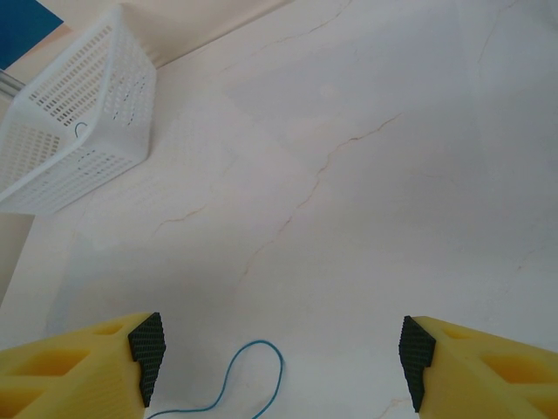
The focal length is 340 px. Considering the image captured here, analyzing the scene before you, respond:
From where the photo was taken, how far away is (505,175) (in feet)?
0.765

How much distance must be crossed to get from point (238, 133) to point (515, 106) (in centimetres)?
27.3

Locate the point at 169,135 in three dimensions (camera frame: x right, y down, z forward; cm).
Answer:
(-15.5, -10.6, 49.1)

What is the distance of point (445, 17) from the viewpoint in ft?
0.998

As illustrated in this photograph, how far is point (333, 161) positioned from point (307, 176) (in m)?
0.029

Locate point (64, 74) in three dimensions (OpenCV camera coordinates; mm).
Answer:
(-375, -238, 598)

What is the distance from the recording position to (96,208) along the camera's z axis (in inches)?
21.12

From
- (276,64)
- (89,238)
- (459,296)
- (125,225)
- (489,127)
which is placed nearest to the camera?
(459,296)

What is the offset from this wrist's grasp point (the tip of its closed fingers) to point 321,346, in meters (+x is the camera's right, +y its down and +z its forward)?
(0.032, 0.072, 0.168)

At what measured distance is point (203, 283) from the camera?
1.158ft

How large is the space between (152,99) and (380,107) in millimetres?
381

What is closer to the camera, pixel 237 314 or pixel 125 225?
pixel 237 314

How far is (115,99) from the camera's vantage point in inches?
17.07

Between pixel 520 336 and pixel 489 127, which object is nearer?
pixel 520 336

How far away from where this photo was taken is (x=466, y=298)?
0.221m

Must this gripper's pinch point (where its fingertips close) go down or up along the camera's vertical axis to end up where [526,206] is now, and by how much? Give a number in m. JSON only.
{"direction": "up", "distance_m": 0.036}

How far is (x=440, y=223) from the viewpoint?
0.806ft

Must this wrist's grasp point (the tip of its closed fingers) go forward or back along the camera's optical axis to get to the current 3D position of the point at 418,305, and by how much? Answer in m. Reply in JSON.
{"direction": "forward", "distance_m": 0.141}

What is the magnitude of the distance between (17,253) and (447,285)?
79.7 cm

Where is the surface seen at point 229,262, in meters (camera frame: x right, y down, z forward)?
(-0.048, 0.053, 0.343)

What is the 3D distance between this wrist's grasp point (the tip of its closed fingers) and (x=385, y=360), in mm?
173

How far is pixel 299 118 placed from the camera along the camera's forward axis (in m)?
0.361

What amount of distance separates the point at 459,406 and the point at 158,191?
440mm

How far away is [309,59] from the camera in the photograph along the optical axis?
38.4 cm

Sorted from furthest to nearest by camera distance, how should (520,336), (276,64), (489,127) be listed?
(276,64)
(489,127)
(520,336)

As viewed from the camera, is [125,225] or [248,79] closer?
[248,79]

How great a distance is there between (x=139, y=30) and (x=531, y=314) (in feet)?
2.052
